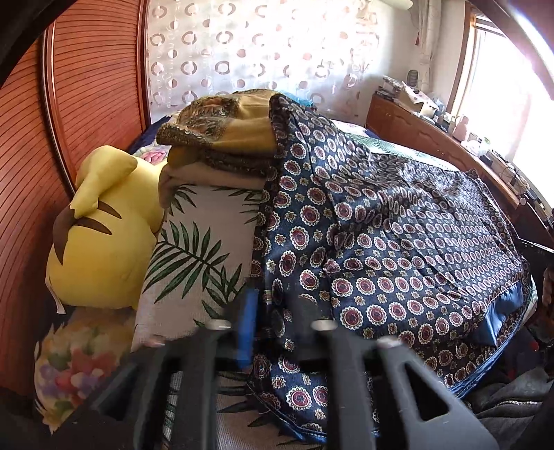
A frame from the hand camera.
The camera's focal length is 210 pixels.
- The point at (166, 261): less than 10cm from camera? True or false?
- false
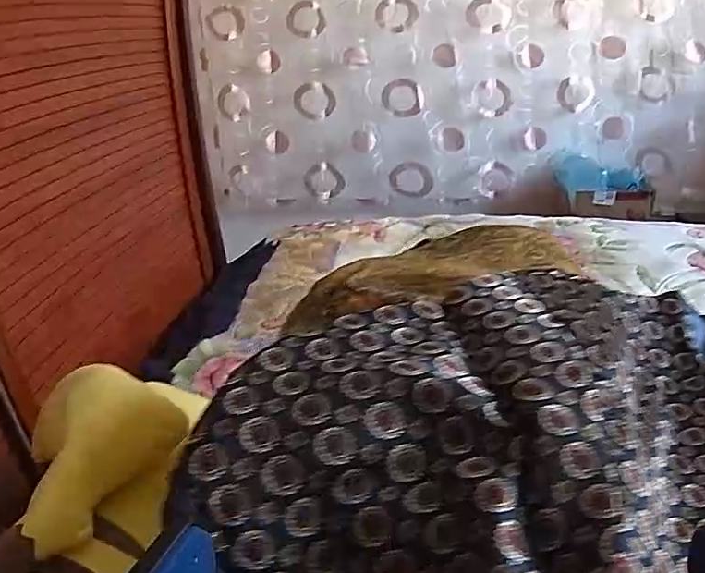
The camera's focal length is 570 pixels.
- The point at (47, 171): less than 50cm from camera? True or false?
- false
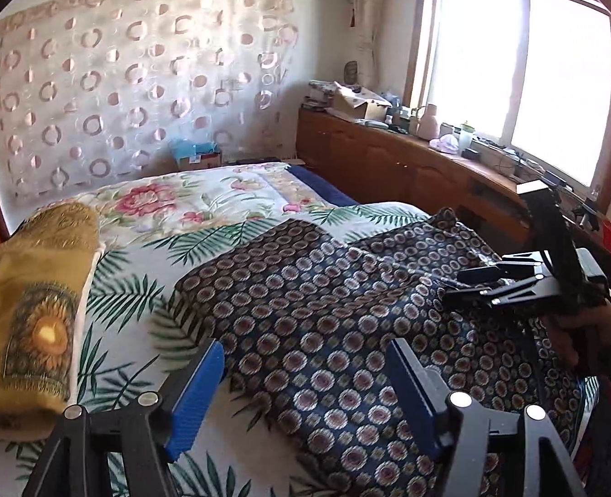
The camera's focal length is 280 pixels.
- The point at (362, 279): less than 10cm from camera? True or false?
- false
